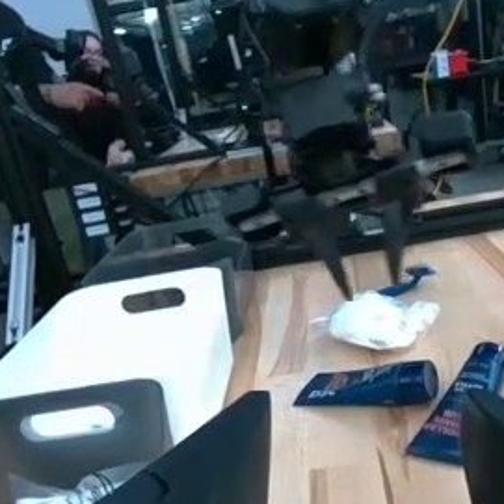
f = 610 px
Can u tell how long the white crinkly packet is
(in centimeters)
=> 8.4 cm
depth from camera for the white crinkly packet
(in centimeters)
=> 51.0 cm
